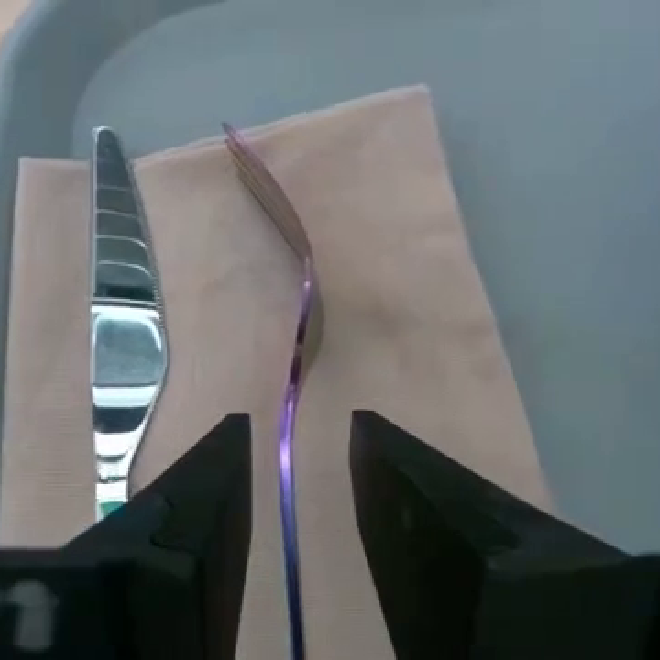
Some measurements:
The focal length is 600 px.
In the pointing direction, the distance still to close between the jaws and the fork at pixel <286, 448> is 0.020 metres.
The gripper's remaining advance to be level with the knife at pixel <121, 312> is 0.049 metres.
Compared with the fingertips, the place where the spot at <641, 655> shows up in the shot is lower.
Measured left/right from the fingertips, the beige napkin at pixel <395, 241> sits 0.025 metres to the right.
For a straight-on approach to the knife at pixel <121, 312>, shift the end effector 0.044 metres to the left and 0.009 metres up.
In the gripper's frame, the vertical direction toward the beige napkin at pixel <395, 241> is up.
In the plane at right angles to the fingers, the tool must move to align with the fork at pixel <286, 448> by 0.002 metres to the left and 0.014 metres down.
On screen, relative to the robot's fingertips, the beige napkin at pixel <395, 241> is higher.
